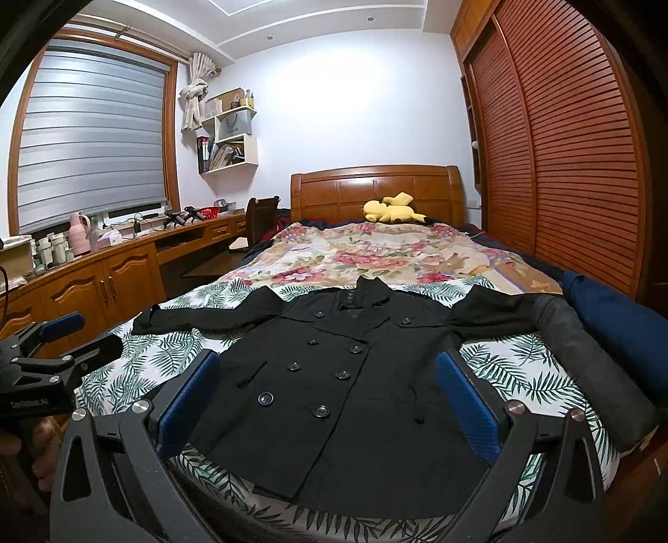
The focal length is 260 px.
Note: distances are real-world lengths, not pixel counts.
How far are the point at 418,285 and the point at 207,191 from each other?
2.100 metres

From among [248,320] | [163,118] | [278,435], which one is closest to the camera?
[278,435]

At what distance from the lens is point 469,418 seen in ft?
0.256

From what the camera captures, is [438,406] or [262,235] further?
[262,235]

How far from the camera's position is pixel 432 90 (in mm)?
1551

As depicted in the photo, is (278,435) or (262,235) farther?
(262,235)

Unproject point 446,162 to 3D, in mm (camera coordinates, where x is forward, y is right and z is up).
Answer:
(1766, 949, 960)

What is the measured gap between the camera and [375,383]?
1.179 feet

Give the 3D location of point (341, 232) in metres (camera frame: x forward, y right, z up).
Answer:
(1.667, 0.084, 0.320)

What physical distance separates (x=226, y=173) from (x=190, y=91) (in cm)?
88.0

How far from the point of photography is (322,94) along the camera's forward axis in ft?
5.766

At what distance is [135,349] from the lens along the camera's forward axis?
0.465 metres

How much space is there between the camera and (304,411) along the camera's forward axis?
0.307 meters

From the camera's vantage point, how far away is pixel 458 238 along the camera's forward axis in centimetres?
134.4

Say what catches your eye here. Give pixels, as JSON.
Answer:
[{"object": "grey rolled cloth", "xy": [592, 368]}]

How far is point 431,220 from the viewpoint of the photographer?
1.657m

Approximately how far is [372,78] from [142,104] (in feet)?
6.039

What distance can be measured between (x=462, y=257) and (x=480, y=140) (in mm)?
1052
